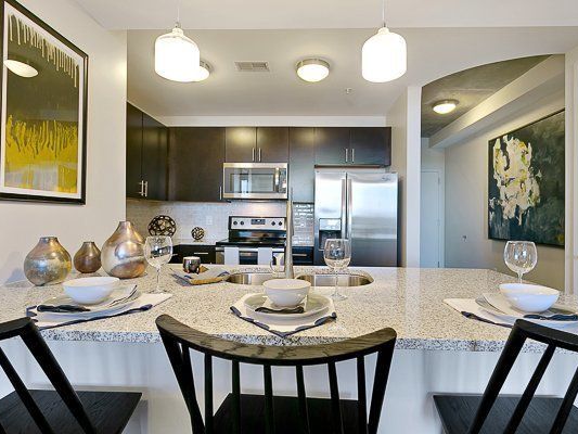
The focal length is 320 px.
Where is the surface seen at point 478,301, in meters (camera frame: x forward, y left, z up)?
(1.04, -0.63, -0.28)

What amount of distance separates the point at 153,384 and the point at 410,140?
277cm

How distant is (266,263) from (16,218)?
234 centimetres

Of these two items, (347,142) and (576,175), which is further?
(347,142)

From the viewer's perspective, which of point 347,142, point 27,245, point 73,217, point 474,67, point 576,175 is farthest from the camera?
point 347,142

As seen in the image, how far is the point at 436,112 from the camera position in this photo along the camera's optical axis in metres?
4.01

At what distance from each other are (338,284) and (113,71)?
1.86 meters

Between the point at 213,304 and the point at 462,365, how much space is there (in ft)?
2.63

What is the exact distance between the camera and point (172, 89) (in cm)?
319

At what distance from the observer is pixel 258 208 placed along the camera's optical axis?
407 centimetres

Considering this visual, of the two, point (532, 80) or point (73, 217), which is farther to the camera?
point (532, 80)

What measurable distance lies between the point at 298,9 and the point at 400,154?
1.97 metres

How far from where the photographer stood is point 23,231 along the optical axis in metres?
1.40

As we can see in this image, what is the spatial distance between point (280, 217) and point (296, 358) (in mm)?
3533

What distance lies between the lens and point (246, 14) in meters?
1.69

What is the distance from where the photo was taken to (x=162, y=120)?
4137 mm

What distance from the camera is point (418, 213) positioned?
9.83ft

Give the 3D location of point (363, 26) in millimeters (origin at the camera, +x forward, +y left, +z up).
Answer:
(1745, -411, 1041)

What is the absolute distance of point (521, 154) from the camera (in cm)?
336

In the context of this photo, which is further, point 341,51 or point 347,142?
point 347,142

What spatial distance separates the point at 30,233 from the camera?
1.44 metres

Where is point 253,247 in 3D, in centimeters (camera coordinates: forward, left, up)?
(349, 38, -34)

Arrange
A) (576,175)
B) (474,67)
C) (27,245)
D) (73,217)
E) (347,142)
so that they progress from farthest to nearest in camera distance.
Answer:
(347,142), (474,67), (576,175), (73,217), (27,245)
